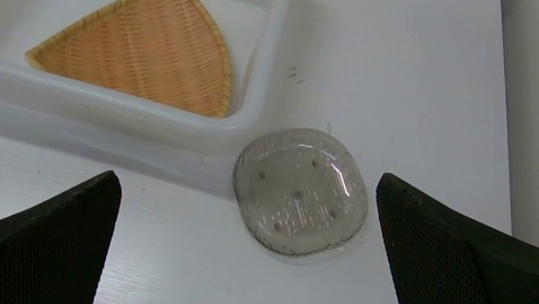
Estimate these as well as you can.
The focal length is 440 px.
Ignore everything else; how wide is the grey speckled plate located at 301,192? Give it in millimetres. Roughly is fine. 146
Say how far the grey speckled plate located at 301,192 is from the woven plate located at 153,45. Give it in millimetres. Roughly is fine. 261
